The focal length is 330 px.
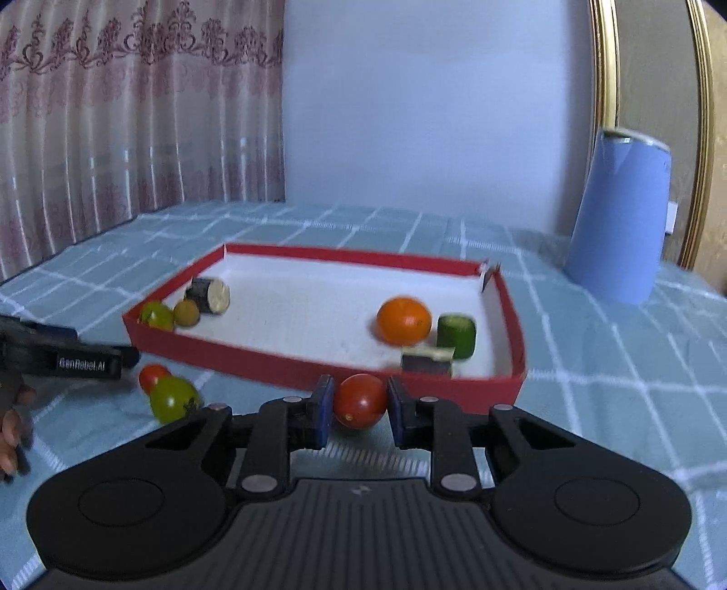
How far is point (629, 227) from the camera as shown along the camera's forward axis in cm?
32.7

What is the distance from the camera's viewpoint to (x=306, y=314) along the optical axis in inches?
12.39

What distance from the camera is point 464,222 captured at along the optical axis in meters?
0.66

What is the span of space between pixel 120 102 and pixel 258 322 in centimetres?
103.9

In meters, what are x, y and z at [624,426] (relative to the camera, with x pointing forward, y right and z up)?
(0.182, 0.196, -0.092)

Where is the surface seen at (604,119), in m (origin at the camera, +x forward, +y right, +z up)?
(0.650, 0.673, 0.502)

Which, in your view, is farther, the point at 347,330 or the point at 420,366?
the point at 347,330

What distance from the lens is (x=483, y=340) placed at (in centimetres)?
28.2

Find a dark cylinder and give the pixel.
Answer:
(209, 295)

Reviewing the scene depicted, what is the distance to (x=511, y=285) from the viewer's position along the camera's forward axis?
0.39m

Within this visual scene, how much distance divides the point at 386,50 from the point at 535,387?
4.034 feet

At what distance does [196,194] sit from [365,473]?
1179 millimetres

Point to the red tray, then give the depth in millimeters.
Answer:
[282, 363], 214 millimeters

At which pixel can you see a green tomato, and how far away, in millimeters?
(157, 314), 255 millimeters

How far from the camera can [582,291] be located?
0.39m

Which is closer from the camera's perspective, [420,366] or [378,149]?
[420,366]

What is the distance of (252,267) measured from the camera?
0.40 metres

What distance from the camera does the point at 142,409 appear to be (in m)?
0.19

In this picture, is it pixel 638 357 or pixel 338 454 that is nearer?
pixel 338 454

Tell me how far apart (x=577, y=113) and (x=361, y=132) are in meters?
0.78
